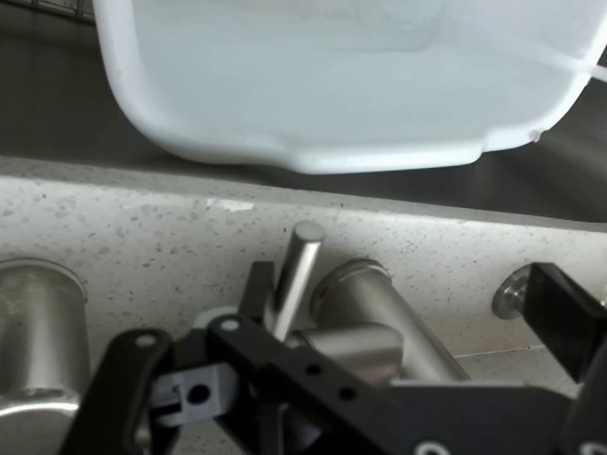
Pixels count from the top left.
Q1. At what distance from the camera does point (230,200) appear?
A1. Depth: 0.213 m.

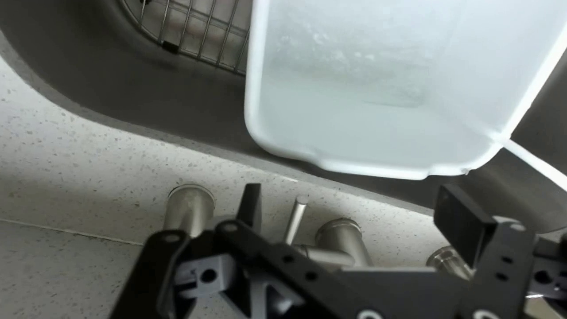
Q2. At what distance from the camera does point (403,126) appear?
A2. Depth: 0.446 m.

